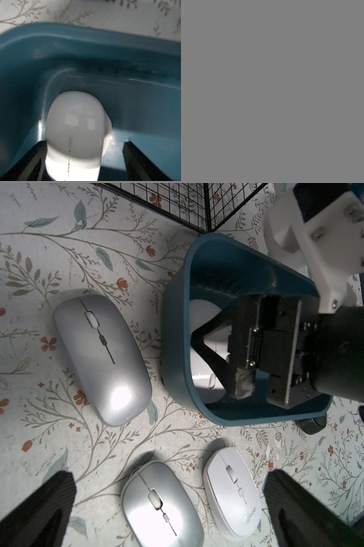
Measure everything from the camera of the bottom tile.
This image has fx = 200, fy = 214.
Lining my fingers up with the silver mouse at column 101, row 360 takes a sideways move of 2 in left.
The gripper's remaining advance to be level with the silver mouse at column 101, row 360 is 3 in.
